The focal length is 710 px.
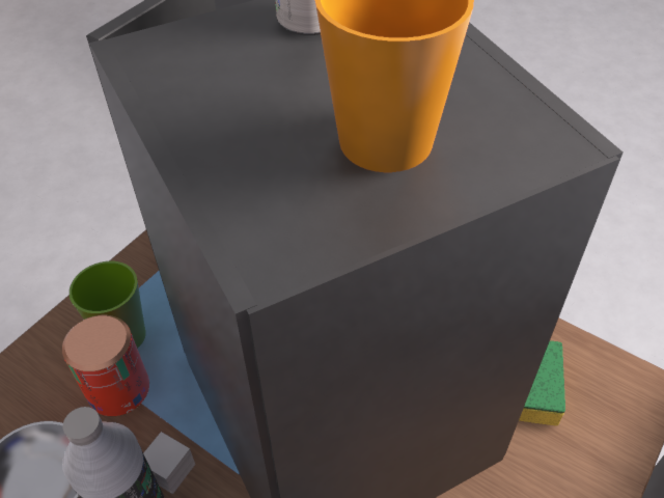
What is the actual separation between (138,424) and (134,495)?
0.175 metres

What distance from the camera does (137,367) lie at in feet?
2.719

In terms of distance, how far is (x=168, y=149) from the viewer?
0.474m

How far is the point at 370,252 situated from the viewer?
0.414 metres

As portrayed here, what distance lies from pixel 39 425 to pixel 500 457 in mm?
523

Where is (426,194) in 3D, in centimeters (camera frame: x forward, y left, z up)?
(44.5, -5.9, 3.4)

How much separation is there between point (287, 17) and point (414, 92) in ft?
0.630

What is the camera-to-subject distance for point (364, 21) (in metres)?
0.449

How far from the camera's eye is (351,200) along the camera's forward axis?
0.442 m

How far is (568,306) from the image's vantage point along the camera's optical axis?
6.296ft

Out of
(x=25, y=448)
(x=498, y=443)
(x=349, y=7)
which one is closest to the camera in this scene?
(x=349, y=7)

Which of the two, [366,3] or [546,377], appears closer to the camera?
[366,3]

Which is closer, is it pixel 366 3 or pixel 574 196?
pixel 366 3

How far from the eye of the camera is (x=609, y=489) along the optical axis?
0.788 m

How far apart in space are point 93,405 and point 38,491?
0.347 ft

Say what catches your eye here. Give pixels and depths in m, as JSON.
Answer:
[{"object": "cube", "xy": [169, 462], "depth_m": 0.777}, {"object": "can", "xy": [106, 364], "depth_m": 0.779}, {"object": "bottle", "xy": [105, 459], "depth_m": 0.636}, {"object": "cup", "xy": [390, 75], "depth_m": 0.390}]

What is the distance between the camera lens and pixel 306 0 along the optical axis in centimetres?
53.5

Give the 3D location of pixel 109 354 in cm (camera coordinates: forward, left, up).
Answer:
(78.5, 24.2, -11.4)
